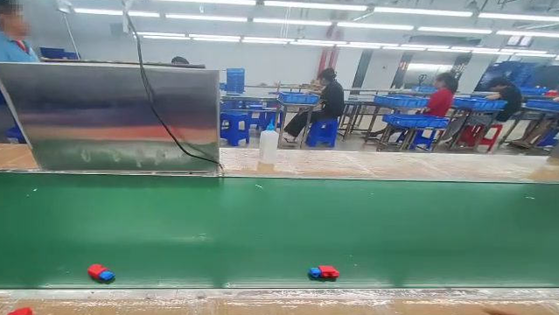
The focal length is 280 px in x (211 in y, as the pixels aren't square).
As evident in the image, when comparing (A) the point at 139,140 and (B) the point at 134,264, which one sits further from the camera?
(B) the point at 134,264

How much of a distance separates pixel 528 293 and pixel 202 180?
901mm

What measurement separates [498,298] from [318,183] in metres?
0.65

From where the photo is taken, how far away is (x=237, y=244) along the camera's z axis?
1.12 metres

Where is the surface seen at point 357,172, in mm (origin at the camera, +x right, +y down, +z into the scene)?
(286, 82, 1122)

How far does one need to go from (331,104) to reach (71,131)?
3560 millimetres

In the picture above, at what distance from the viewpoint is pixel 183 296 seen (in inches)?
14.69

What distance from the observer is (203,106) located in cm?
87.5

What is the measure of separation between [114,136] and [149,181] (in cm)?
21.5

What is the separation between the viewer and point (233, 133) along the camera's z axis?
3812 millimetres

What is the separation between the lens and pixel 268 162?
44.28 inches

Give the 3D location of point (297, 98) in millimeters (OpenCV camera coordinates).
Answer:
(185, -879, 3779)

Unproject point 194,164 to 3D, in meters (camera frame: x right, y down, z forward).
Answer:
(-0.290, 0.028, 0.957)

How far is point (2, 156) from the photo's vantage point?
3.353 ft

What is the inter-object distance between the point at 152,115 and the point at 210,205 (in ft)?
1.47

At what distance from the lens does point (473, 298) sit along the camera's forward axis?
0.47 meters

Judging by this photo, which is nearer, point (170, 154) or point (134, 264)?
point (170, 154)

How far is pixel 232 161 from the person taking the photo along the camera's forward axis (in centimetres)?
114.8

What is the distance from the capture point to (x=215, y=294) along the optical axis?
390mm

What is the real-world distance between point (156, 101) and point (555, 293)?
41.88 inches
